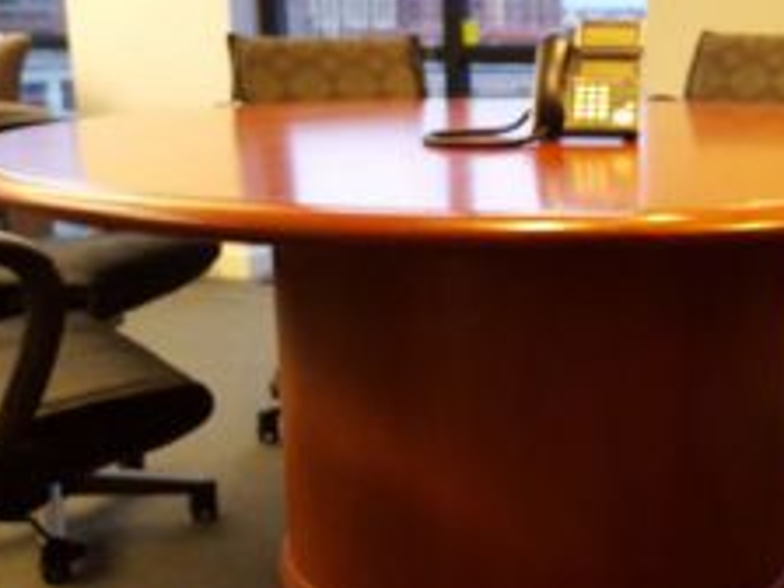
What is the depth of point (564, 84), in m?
1.97
